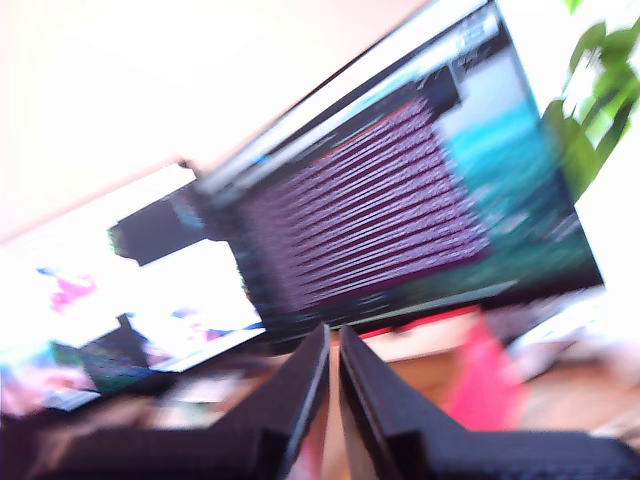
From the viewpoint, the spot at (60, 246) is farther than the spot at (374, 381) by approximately 820 millimeters.
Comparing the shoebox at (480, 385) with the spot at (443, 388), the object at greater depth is the spot at (443, 388).
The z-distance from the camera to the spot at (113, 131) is 866 millimeters.
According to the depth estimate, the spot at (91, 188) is 901 millimeters from the camera.
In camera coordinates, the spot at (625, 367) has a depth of 450 millimeters.
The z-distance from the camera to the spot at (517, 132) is 437 millimeters.
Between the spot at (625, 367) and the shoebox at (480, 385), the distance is 145 millimeters.
